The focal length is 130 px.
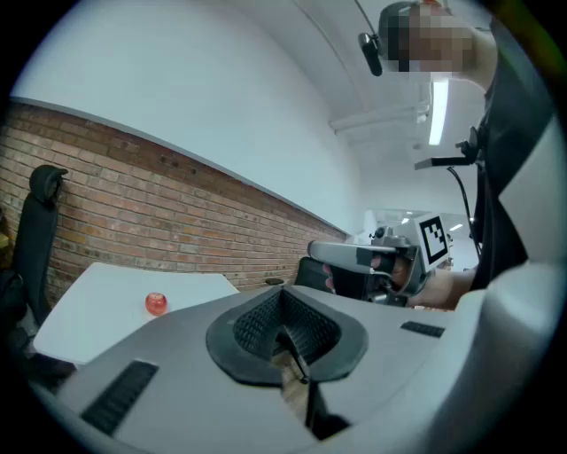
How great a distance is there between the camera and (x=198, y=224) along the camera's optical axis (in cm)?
73.6

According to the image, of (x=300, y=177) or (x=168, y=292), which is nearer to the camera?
(x=168, y=292)

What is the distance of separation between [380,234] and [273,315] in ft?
0.633

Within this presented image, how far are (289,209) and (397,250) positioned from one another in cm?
120.6

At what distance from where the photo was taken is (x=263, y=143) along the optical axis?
2.773ft

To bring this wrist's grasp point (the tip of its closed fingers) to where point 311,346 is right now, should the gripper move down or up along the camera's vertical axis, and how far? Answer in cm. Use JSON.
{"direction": "down", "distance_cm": 3.1}

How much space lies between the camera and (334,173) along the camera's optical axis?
1.722 metres

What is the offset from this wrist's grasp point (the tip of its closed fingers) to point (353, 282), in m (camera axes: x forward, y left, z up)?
(0.058, -0.091, -0.028)

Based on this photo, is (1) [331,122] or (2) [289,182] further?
(1) [331,122]

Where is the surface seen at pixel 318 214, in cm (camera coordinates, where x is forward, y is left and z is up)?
(149.6, -40.4, 12.8)

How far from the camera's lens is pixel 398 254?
0.137m

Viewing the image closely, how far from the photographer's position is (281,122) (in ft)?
3.065

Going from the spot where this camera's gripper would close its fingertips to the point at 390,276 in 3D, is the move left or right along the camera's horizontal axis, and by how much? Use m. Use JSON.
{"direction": "right", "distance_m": 0.127}

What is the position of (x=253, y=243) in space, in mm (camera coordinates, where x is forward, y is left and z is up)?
(1061, 238, -147)

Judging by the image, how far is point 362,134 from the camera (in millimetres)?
1787

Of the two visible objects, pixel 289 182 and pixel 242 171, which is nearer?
pixel 242 171

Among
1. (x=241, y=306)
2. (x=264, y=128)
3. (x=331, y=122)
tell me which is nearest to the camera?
(x=241, y=306)

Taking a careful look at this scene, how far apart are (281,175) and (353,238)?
2417 millimetres

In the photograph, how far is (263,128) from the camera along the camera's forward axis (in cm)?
82.4

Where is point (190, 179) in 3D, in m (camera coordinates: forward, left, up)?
(0.665, 0.542, 0.267)

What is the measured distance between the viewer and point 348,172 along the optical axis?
2175 mm

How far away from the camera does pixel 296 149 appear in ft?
3.623

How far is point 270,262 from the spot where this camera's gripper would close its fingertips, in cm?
115.8

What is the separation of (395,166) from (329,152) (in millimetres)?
2015

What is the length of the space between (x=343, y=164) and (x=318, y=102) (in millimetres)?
1010

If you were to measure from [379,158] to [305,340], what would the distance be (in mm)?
3230

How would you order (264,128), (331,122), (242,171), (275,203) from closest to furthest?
(242,171)
(264,128)
(275,203)
(331,122)
